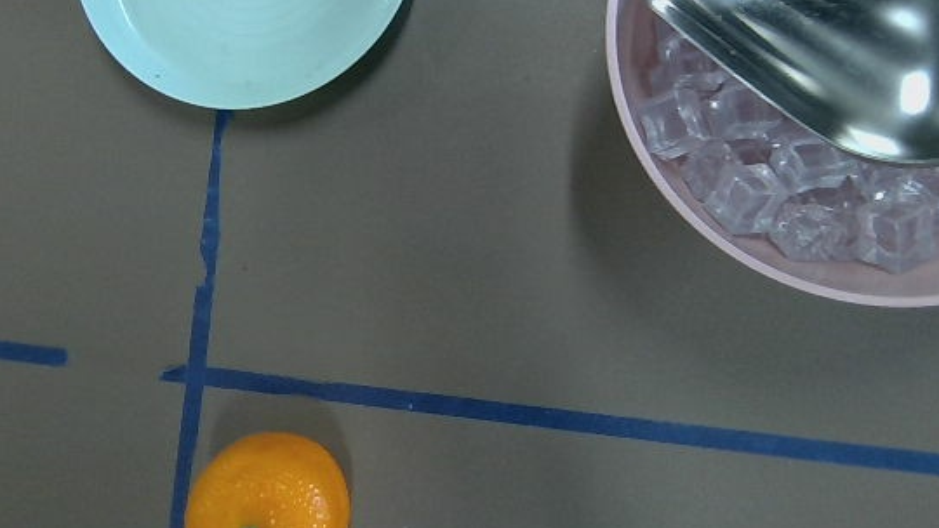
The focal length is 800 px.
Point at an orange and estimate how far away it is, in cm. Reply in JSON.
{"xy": [268, 508], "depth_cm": 35.6}
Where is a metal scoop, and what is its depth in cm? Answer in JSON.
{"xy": [845, 7], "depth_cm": 32.0}
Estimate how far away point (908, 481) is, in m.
0.370
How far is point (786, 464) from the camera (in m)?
0.378
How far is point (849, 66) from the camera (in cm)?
31.4
